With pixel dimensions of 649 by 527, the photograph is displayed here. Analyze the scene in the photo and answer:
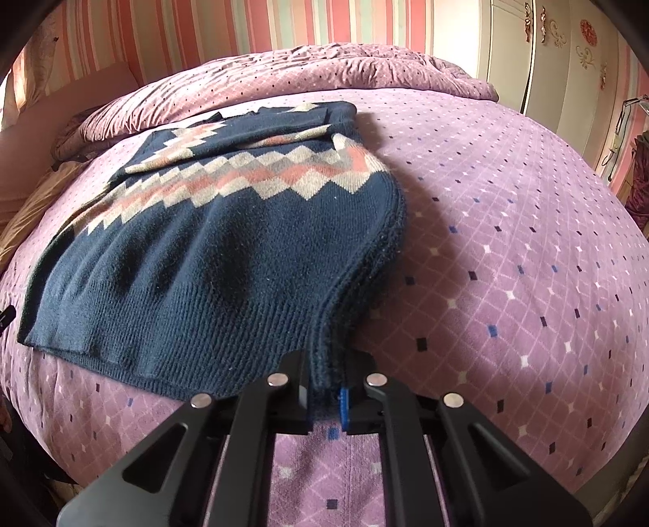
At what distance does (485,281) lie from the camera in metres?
0.159

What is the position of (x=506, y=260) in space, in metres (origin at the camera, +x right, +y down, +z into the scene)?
(0.151, -0.006, 0.168)

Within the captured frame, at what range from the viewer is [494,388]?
11.3cm

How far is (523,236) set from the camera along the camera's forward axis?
18.5cm

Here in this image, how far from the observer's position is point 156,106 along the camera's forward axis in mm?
618

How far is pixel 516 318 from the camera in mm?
135

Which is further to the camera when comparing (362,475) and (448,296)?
(448,296)

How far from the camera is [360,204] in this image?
0.674ft

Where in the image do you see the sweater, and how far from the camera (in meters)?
[211, 251], 0.177 meters

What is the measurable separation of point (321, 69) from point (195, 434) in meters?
0.907

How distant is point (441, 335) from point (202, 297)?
0.510ft

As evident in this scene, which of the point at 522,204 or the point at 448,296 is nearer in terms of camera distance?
the point at 448,296

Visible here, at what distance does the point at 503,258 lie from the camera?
170mm

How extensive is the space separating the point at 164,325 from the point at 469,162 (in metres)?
0.415

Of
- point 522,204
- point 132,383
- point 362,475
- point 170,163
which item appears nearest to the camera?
point 362,475

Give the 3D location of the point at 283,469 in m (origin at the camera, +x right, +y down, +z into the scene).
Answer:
(-0.024, 0.115, 0.106)

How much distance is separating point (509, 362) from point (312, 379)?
0.423 feet

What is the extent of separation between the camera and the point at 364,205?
203 millimetres
